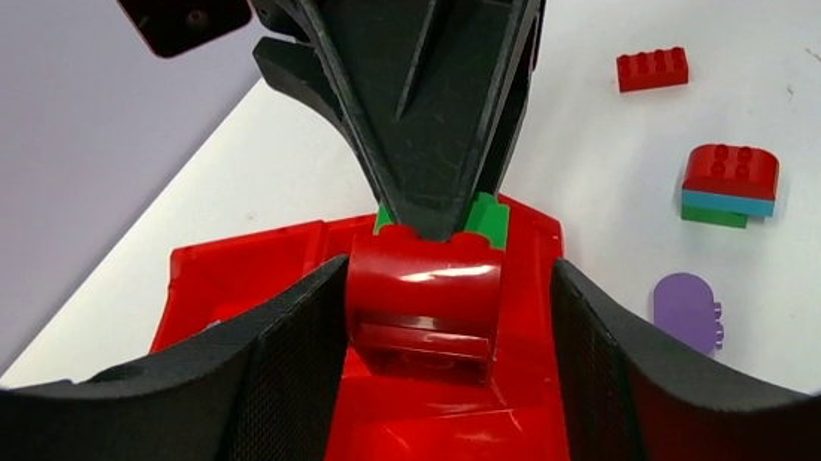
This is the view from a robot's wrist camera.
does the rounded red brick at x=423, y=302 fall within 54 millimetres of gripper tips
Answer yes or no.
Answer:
Yes.
